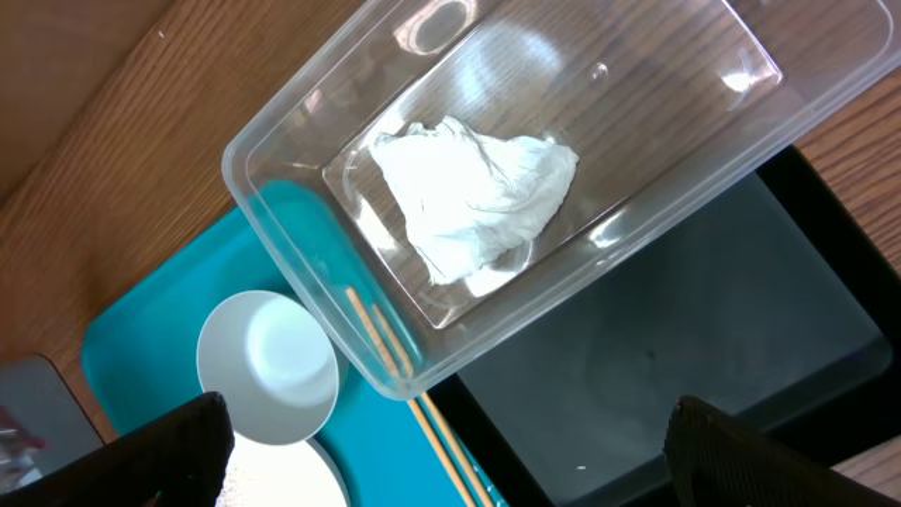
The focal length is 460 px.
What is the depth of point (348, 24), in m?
0.246
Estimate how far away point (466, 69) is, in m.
0.329
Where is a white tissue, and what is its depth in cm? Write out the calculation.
Location: (480, 185)
Edges: (405, 213), (561, 145)
Size in pixels = sqrt((561 - 405)**2 + (213 - 145)**2) = 170 px
True size ~ 12.0 cm
Distance = focal length * true size / size in pixels = 460 * 12.0 / 170 = 32.5 cm
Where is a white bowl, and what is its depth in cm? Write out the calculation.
Location: (268, 361)
Edges: (219, 304), (318, 430)
Size in pixels = sqrt((318 - 219)**2 + (430 - 304)**2) = 160 px
True size ~ 12.4 cm
Distance = focal length * true size / size in pixels = 460 * 12.4 / 160 = 35.6 cm
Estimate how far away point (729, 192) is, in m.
0.296
